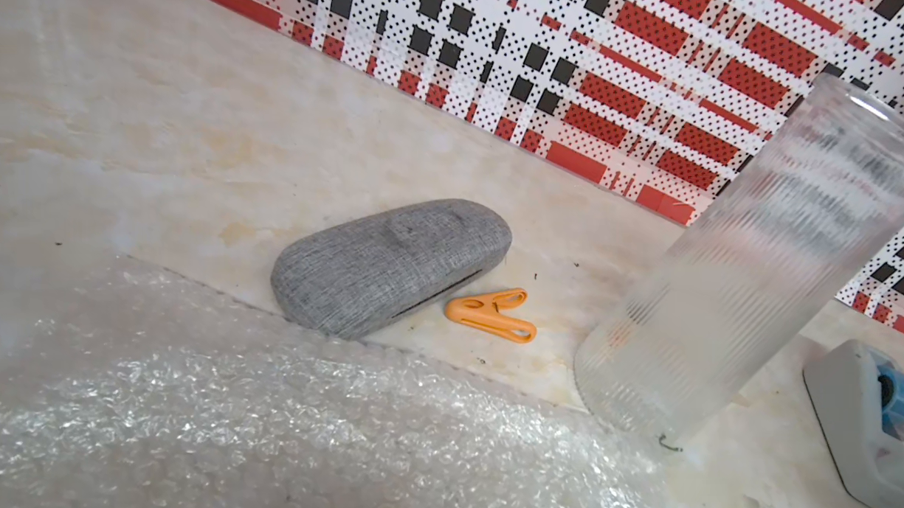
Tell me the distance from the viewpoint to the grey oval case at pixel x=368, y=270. It's roughly 264 mm from the lens.
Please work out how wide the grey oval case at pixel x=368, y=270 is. 59 mm, roughly.
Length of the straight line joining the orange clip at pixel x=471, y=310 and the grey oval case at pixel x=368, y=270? Around 75 mm, point to point.
